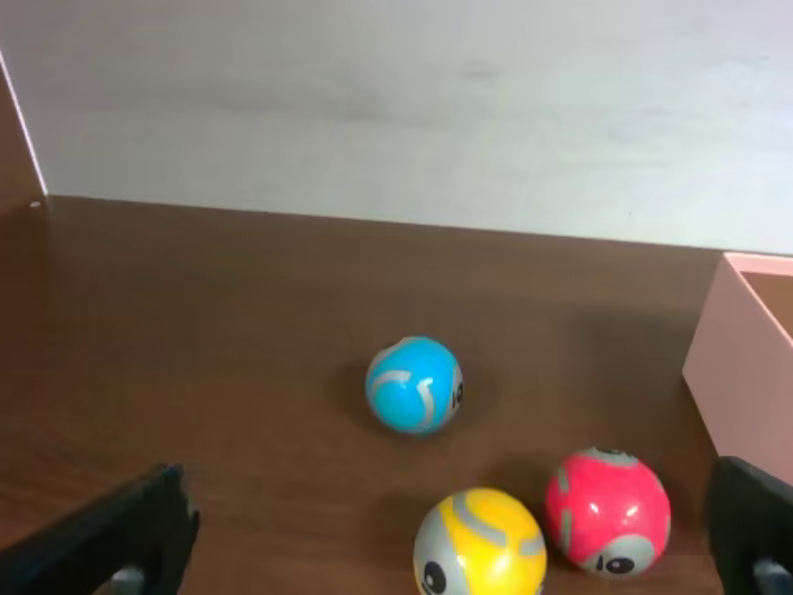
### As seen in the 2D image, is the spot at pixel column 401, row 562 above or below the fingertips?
Below

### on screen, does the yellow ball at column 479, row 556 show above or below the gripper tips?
Below

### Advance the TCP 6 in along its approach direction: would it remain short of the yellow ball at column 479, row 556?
No

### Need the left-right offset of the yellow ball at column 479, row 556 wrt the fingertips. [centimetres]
Right by 1.1 cm

